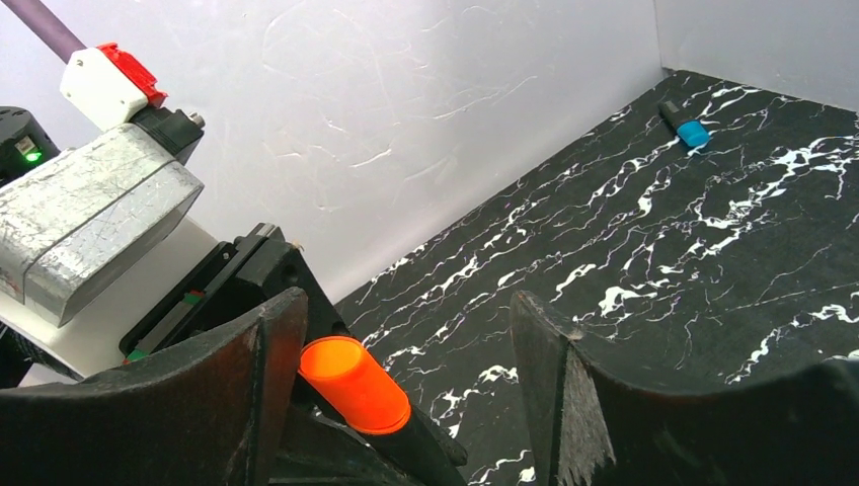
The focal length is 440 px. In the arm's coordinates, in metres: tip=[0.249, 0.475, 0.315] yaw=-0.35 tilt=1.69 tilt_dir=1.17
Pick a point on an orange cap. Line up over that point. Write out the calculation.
Orange cap: pixel (341, 370)
Spot straight below the gripper: below the image
Offset right in the image ≈ -0.022 m
Offset up in the image ≈ -0.022 m (measured parallel to the ground, though from here the point appears above the landing spot)
Image right, in the arm's axes = (cos(yaw), sin(yaw)) = (cos(-0.35), sin(-0.35)) = (0.939, -0.343)
Image up, in the arm's axes = (-sin(yaw), cos(yaw)) = (0.343, 0.939)
Move = offset right * image right + offset up * image up = -0.022 * (0.939, -0.343) + (-0.022) * (0.343, 0.939) = (-0.028, -0.013) m
New position = tip + move = (0.249, 0.475) + (-0.028, -0.013) = (0.221, 0.462) m
Length of the move = sqrt((-0.028)^2 + (-0.013)^2) = 0.031 m
Lined up already (within 0.02 m)? 0.031 >= 0.02, so no
